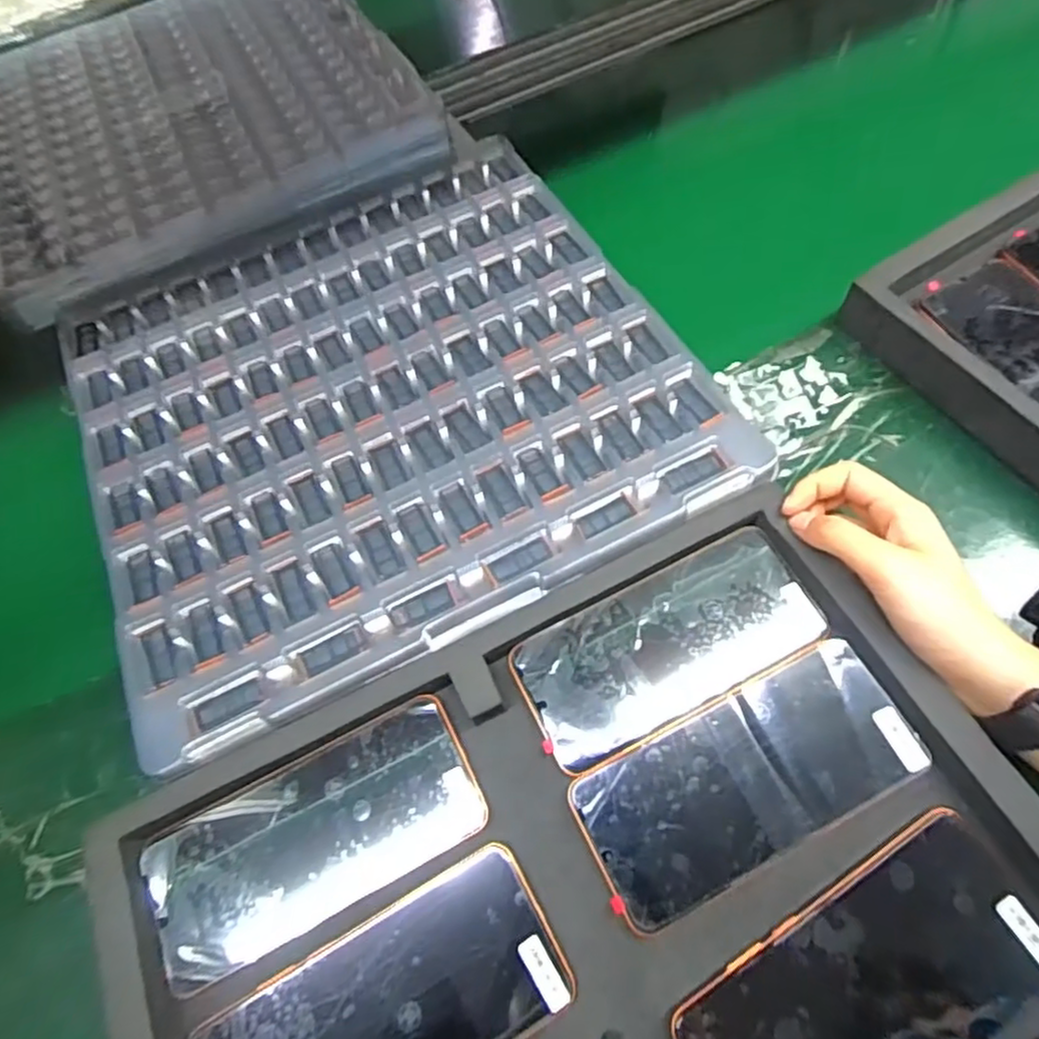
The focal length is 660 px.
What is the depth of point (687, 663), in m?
0.37
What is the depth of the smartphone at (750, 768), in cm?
33.3
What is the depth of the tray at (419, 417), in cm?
45.3
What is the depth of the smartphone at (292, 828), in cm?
34.2
